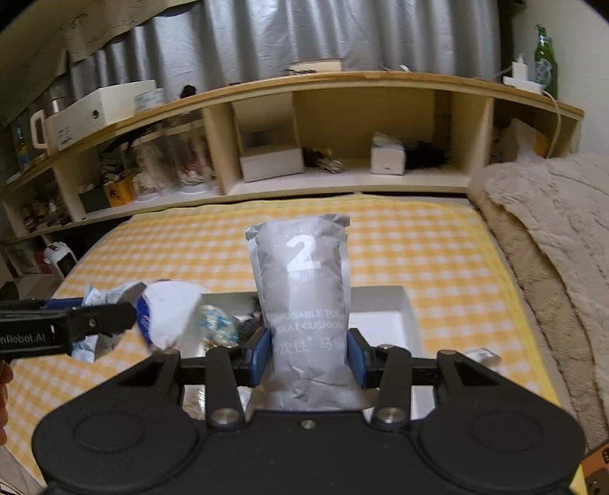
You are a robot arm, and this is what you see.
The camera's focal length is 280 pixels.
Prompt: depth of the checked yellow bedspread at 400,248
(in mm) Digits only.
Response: 527

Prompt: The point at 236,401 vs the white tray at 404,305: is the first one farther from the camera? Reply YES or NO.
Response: NO

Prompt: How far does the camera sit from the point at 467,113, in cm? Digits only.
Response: 63

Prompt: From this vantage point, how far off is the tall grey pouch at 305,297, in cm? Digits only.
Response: 13

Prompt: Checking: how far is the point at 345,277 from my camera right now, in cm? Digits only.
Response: 15

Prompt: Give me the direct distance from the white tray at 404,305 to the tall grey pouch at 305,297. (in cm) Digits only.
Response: 30

